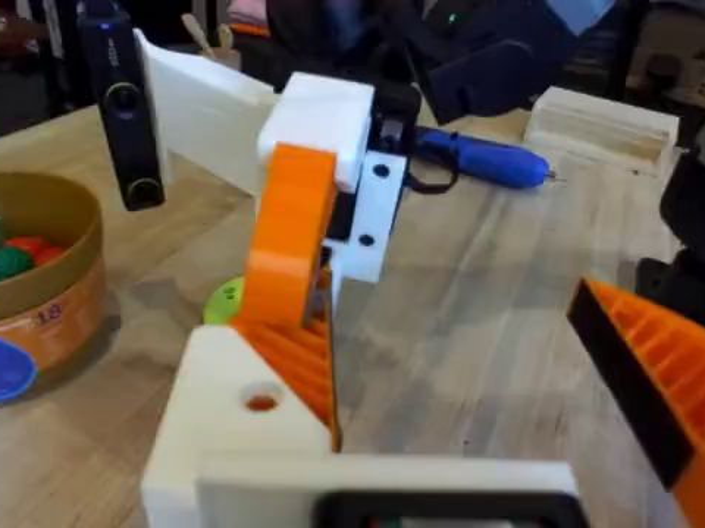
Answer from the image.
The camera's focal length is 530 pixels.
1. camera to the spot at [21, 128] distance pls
253.4 cm.
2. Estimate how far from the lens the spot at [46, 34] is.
142.3 cm.
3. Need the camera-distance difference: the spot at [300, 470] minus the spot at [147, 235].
-41.2 cm.
